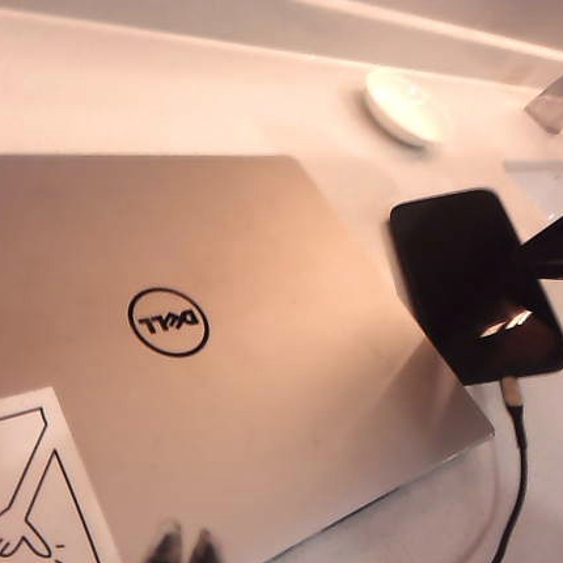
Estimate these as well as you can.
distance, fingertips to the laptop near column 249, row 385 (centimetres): 18.4
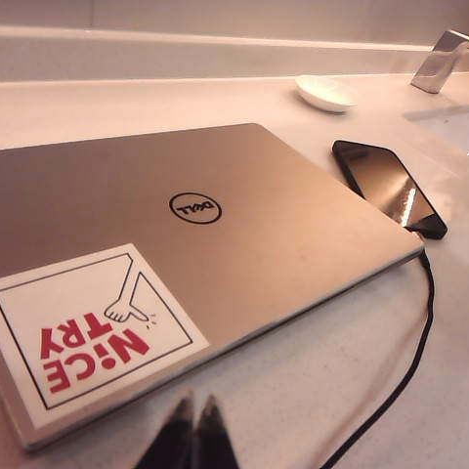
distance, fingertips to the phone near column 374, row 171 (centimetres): 44.3
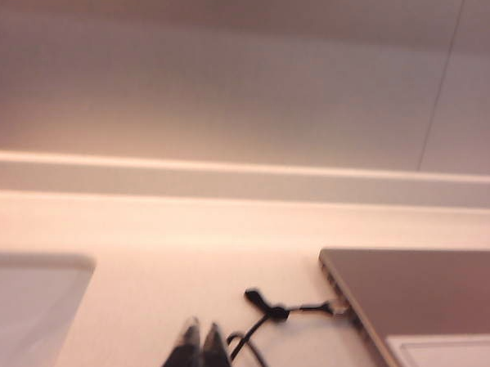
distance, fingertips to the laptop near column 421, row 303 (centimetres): 28.4
